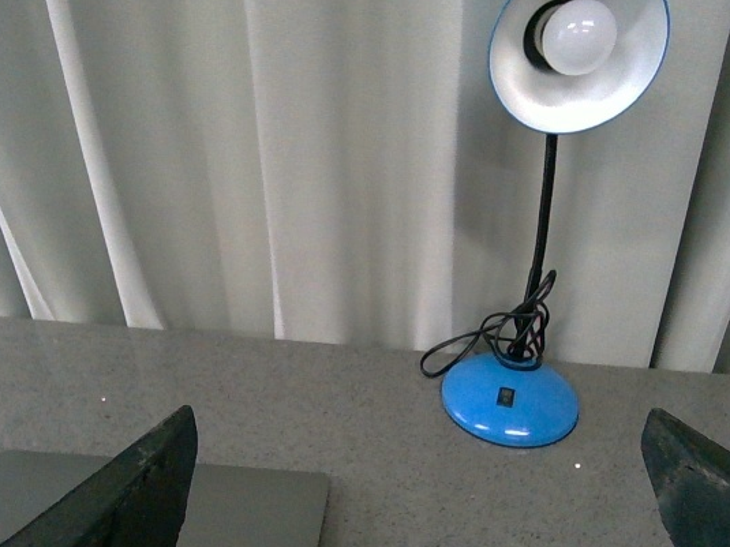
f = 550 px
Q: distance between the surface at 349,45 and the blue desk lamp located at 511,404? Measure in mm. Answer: The 3D distance between the surface at 349,45 and the blue desk lamp located at 511,404 comes to 367 mm.
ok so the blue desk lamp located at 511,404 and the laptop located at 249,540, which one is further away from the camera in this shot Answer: As for the blue desk lamp located at 511,404 and the laptop located at 249,540, the farther away is the blue desk lamp.
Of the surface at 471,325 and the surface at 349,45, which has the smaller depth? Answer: Of the surface at 471,325 and the surface at 349,45, the one in front from the camera's view is the surface at 349,45.
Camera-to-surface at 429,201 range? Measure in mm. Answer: The camera depth at the surface at 429,201 is 550 mm.
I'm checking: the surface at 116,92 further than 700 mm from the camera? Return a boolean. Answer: false
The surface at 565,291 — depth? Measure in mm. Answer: By my estimate, the surface at 565,291 is 581 mm from the camera.
